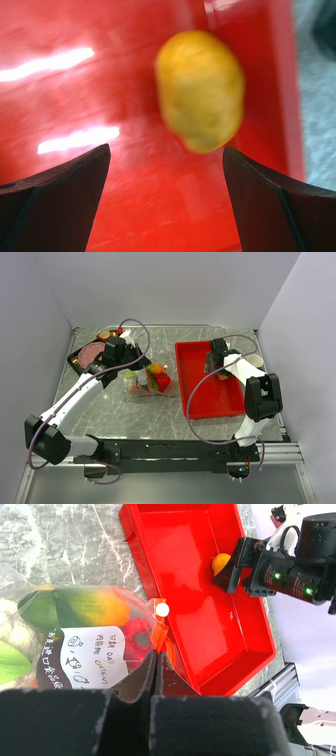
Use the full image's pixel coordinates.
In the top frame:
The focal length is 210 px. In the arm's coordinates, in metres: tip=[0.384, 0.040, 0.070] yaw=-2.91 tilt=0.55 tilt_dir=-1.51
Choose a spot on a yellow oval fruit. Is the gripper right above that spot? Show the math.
Yellow oval fruit: at (199, 89)
Where the gripper would land: (161, 126)
Offset right in the image: about 0.024 m
Offset up in the image: about 0.044 m
Image right, in the arm's axes = (cos(yaw), sin(yaw)) = (cos(-2.91), sin(-2.91)) = (-0.973, -0.230)
Image up, in the arm's axes = (-sin(yaw), cos(yaw)) = (0.230, -0.973)
Move = offset right * image right + offset up * image up = 0.024 * (-0.973, -0.230) + 0.044 * (0.230, -0.973) = (-0.013, -0.048) m
Target = tip + move = (0.384, 0.040) + (-0.013, -0.048) = (0.371, -0.008) m
Length of the move = sqrt((-0.013)^2 + (-0.048)^2) = 0.050 m
Lined up (within 0.02 m)? 0.050 >= 0.02, so no
